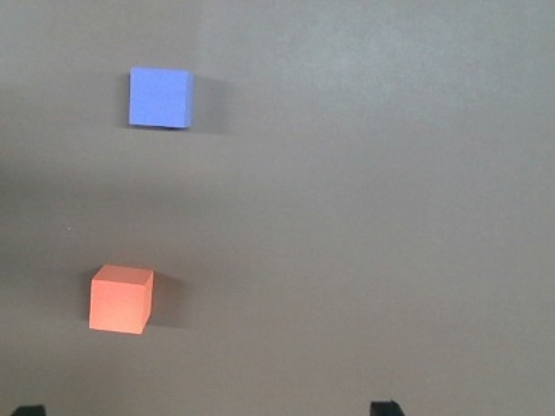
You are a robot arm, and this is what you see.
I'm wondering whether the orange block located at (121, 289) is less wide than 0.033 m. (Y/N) N.
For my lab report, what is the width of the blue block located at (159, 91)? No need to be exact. 0.06 m.
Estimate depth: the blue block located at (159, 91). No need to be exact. 0.58 m.
